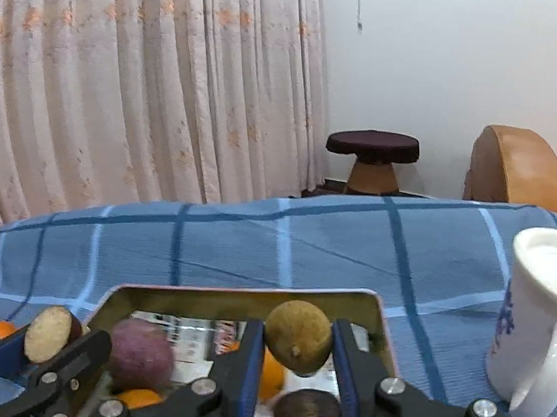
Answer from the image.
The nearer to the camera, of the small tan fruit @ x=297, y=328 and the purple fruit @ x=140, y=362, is the small tan fruit.
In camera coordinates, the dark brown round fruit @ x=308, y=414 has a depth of 14.3 centimetres.
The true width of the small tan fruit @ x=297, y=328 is 2.8 centimetres.
